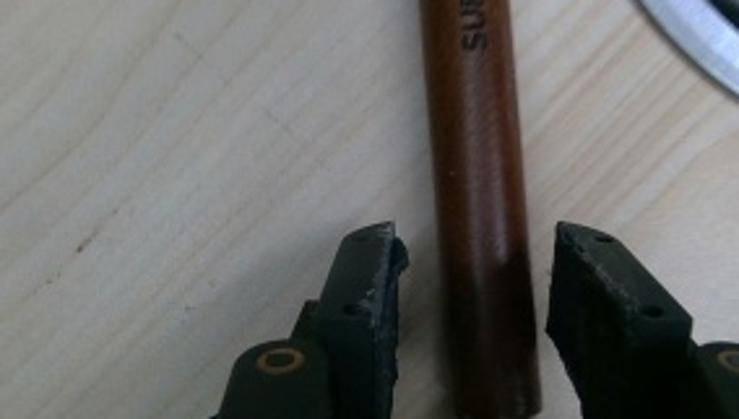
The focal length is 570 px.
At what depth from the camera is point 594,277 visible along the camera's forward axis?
7.7cm

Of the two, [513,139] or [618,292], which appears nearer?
[618,292]

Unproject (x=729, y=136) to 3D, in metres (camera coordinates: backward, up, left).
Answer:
(-0.117, 0.016, -0.079)

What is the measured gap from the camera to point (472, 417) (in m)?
0.103

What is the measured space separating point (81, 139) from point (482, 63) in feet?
0.287

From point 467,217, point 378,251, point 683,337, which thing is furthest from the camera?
point 467,217

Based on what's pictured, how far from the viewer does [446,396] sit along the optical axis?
11.6cm

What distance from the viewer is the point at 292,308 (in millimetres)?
121

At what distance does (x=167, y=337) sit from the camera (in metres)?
0.122

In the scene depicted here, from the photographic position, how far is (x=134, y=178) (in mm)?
127

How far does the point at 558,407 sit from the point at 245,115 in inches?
3.60

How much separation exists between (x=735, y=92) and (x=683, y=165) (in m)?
0.020

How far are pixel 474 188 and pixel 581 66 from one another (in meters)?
0.039

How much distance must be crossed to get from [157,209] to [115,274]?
0.054 feet

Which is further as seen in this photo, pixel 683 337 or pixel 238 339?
pixel 238 339

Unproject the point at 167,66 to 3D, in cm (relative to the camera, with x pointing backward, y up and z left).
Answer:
(-12.9, 3.1, 4.4)

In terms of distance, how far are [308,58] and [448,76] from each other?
0.032m

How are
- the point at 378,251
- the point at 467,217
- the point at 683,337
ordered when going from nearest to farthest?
the point at 683,337 → the point at 378,251 → the point at 467,217

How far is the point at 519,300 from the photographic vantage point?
0.092m

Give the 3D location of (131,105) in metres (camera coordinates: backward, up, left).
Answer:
(-0.129, 0.023, 0.051)

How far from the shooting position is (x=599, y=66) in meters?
0.121

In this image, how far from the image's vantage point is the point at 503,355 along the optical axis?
0.098m

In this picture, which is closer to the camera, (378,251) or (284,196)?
(378,251)
